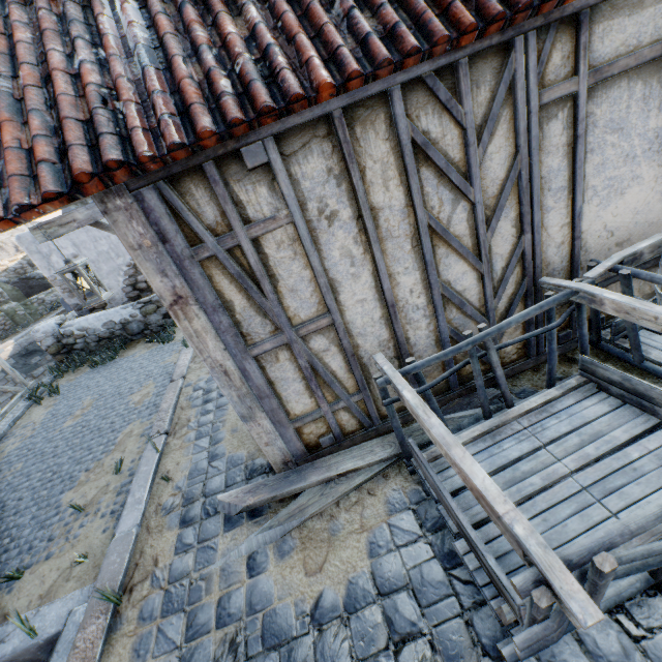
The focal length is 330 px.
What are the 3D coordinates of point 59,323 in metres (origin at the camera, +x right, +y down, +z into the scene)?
(-7.05, -0.20, 8.59)

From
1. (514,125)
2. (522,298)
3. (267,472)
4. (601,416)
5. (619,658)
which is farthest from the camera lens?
(267,472)

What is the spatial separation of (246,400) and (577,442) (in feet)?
8.94

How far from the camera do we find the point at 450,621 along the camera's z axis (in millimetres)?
2082

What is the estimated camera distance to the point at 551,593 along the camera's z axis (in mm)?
1250

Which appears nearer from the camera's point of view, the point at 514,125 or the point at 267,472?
the point at 514,125

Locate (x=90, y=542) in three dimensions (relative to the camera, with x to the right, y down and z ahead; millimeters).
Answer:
(-2607, 2293, 3588)

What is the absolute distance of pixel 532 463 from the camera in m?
2.59

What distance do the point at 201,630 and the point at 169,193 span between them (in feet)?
10.4

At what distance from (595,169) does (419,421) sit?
2.56 meters

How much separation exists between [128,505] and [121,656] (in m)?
1.50

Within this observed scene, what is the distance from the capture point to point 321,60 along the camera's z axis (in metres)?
2.00

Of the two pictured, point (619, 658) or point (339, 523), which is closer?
point (619, 658)

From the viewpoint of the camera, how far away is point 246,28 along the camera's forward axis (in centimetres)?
215

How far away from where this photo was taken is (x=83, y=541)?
363 cm

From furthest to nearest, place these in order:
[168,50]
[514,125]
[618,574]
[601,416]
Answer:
[601,416] > [514,125] > [168,50] > [618,574]

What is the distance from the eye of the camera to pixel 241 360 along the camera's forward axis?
8.98 ft

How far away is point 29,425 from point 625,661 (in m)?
8.97

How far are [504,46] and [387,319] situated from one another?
2.03 metres

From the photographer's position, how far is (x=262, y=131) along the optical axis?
81.5 inches

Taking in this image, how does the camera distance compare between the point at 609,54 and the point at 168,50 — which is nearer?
the point at 168,50

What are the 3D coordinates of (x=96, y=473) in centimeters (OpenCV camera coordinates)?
(-323, 196, 457)

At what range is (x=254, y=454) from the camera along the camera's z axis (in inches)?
152
